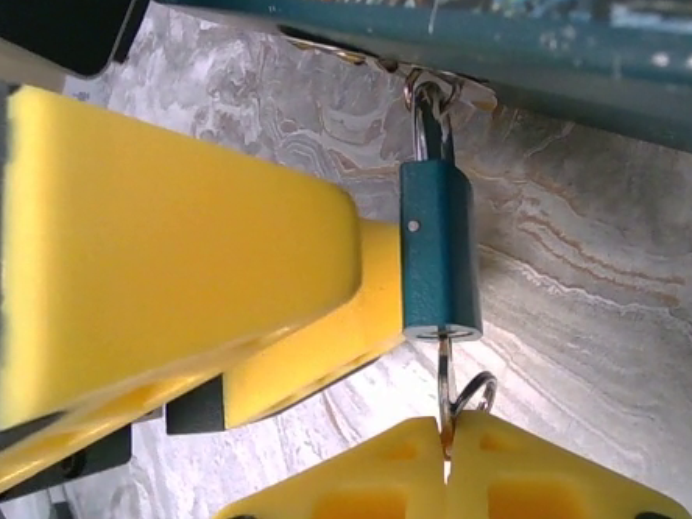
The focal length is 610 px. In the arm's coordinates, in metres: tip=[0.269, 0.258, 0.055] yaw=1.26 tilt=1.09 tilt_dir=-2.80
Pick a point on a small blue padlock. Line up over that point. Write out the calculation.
Small blue padlock: at (441, 306)
Going straight down, the gripper lands at: (598, 440)
Error right in the picture ≈ 0.014 m, ignoring height (the point only appears left of the landing spot because of the viewpoint)
Error up in the picture ≈ 0.018 m
Picture right, in the arm's axes = (cos(yaw), sin(yaw)) = (cos(1.26), sin(1.26)) = (0.306, 0.952)
Picture up, in the arm's axes = (-sin(yaw), cos(yaw)) = (-0.952, 0.306)
Move = error right × picture right + error up × picture up = 0.014 × (0.306, 0.952) + 0.018 × (-0.952, 0.306) = (-0.013, 0.019) m
New position = tip + move = (0.269, 0.258) + (-0.013, 0.019) = (0.256, 0.277) m
Distance to move = √((-0.013)² + 0.019²) = 0.023 m
Lined up before moving (within 0.02 m)? 0.023 ≥ 0.02, so no
